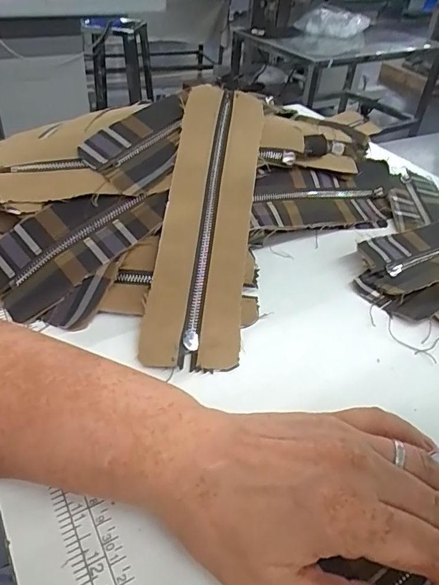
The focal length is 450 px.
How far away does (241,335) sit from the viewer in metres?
0.32

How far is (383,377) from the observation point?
302 mm

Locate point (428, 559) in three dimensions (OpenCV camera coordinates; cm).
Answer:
(8.5, 10.9, 18.3)

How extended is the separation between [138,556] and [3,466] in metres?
0.08

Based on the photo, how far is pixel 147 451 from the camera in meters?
0.20

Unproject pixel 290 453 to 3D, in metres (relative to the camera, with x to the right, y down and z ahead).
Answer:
(0.032, 0.073, 0.202)

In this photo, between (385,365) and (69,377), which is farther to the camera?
(385,365)

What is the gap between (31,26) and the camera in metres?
1.27

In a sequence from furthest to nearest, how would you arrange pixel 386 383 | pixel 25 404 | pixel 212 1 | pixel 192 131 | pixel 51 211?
pixel 212 1 → pixel 192 131 → pixel 51 211 → pixel 386 383 → pixel 25 404

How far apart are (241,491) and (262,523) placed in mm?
15

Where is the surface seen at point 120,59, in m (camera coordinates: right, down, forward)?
(-0.578, -1.352, 2.613)

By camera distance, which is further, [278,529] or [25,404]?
[25,404]

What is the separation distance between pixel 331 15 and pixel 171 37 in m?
1.24

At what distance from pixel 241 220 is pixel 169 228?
55mm

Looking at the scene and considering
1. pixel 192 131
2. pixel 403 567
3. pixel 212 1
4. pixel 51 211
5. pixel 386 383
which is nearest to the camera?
pixel 403 567

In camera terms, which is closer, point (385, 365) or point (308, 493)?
point (308, 493)

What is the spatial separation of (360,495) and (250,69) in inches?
109.44

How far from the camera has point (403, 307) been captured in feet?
1.14

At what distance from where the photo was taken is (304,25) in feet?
5.52

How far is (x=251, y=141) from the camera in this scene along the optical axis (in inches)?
14.58

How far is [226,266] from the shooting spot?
333 millimetres

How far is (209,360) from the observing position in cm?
30.1

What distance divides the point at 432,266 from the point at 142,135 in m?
0.26
